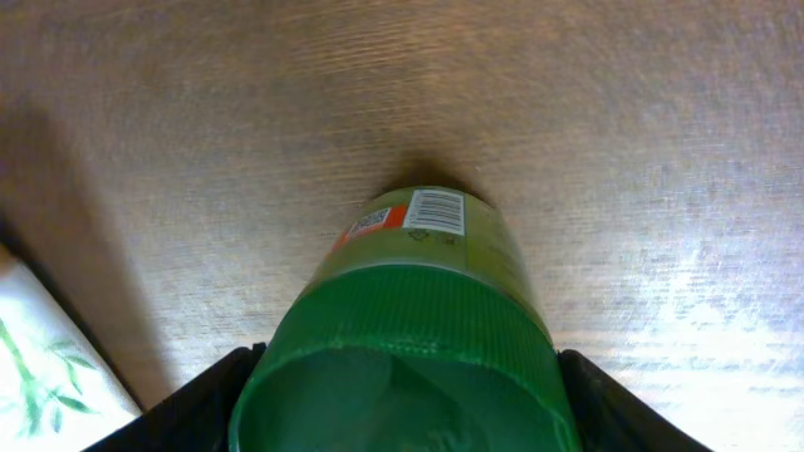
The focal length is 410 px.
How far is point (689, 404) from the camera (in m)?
0.158
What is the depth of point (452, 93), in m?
0.126
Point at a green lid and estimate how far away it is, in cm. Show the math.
Pixel: (420, 394)
Endpoints: (262, 358), (555, 357)
Apparent size = sqrt((555 - 262)^2 + (358 - 357)^2) = 293 px
Real size ≈ 5.5 cm
Depth = focal length * real size / apparent size = 410 * 5.5 / 293 = 7.7 cm
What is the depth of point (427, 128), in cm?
13.1
